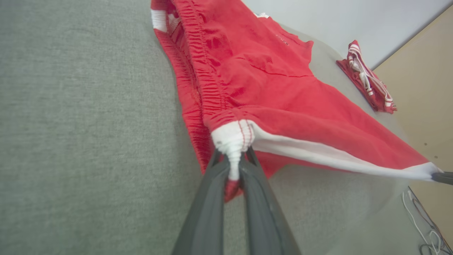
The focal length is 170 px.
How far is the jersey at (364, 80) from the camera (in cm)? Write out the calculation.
True size ≈ 16.6 cm
Endpoints: (347, 53), (385, 112)
Size in the image = √((385 - 347)² + (112 - 53)²) = 70 px
Distance = focal length × true size / size in the image = 170 × 16.6 / 70 = 40.3 cm
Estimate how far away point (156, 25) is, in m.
0.18
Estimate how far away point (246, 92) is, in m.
0.17
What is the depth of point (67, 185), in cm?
9.3
